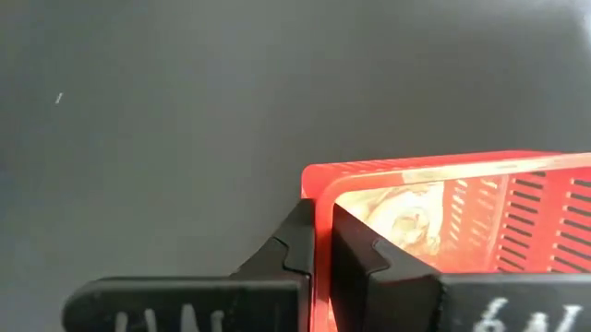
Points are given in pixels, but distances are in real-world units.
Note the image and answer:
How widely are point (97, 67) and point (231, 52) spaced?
0.107 metres

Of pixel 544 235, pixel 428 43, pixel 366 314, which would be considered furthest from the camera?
pixel 428 43

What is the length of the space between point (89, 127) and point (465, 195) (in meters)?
0.263

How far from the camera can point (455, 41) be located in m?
0.265

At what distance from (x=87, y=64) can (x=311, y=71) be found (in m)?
0.181

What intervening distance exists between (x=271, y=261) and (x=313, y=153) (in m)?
0.169

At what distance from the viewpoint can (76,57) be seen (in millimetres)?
242

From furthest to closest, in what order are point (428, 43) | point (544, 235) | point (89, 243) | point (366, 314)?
point (428, 43)
point (89, 243)
point (544, 235)
point (366, 314)

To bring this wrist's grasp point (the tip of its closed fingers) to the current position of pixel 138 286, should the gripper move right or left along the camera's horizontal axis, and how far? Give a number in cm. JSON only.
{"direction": "left", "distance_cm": 2.8}

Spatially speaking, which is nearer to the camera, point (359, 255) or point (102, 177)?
point (359, 255)

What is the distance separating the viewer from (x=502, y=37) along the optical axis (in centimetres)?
26.9

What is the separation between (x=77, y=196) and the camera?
21.1cm

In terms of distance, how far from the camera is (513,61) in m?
0.262

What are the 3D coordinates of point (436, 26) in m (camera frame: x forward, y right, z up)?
(0.269, 0.128, 0.125)

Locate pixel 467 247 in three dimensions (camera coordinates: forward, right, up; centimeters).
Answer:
(17.2, 10.0, -4.8)

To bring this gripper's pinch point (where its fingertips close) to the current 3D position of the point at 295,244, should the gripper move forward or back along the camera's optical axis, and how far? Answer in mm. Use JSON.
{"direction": "back", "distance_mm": 38}

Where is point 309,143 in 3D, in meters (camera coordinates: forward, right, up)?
(0.232, 0.012, 0.017)

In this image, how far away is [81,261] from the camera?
7.88 inches

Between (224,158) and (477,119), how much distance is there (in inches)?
8.07

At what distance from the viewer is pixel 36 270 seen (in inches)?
7.76

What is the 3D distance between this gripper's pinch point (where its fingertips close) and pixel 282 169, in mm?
118

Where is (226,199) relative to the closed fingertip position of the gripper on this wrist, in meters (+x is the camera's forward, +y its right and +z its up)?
(0.107, -0.059, -0.006)

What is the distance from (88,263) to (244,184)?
11.6 cm

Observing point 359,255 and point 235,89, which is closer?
point 359,255

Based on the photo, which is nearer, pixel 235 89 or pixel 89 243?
pixel 89 243

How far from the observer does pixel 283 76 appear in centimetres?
24.6

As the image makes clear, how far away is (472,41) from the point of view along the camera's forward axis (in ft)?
0.872
